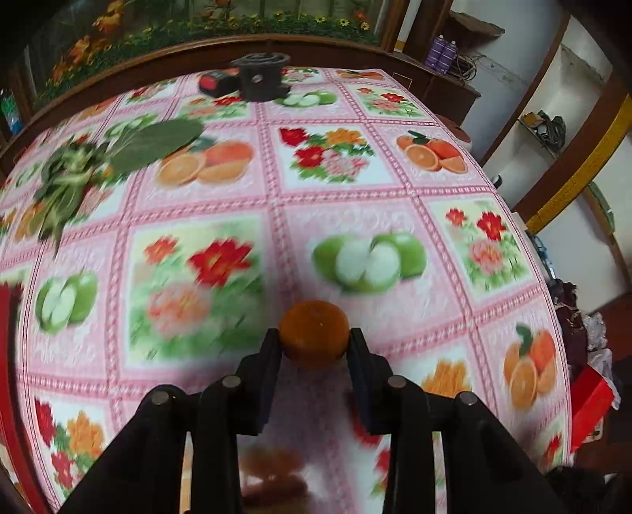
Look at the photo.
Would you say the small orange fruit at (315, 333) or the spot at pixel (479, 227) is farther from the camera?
The spot at pixel (479, 227) is more distant.
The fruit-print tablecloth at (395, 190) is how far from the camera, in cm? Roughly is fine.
Looks like 20 cm.
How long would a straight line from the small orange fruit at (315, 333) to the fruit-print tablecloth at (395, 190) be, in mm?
154 mm
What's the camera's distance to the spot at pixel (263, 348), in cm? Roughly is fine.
10 cm.
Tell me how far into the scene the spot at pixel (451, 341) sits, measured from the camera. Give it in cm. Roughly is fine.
Roughly 14 cm from the viewpoint.
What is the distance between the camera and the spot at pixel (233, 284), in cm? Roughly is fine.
About 14 cm from the camera.
